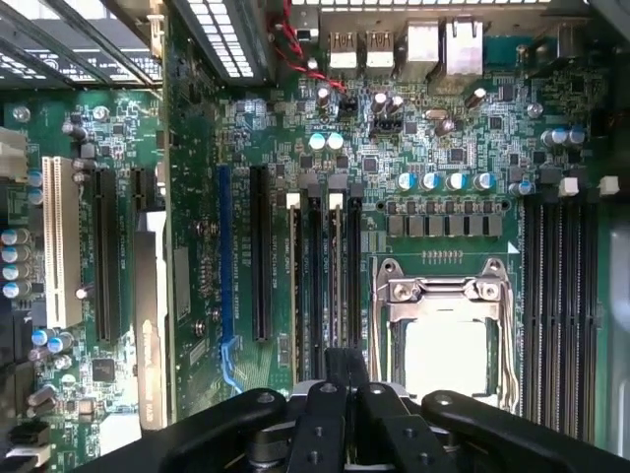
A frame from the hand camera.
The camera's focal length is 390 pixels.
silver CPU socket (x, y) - (x=449, y=335)
